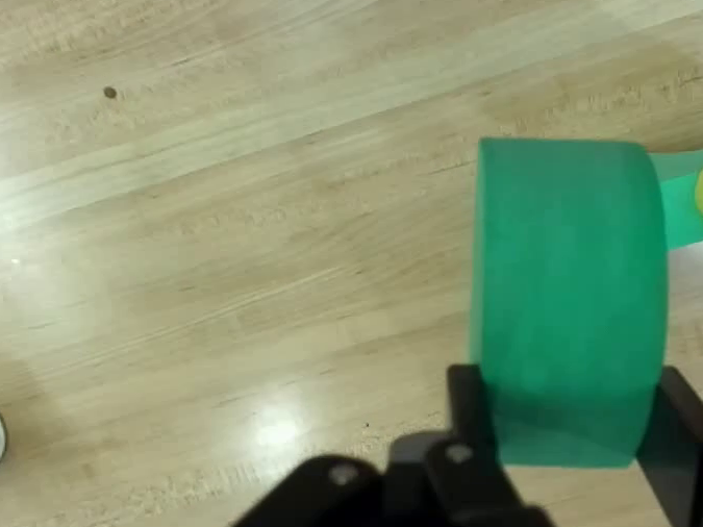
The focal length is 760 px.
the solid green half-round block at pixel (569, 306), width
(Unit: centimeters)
4.0 cm
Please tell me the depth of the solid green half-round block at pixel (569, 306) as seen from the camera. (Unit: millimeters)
154 mm
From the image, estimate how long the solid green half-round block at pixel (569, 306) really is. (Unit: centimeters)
7.4 cm
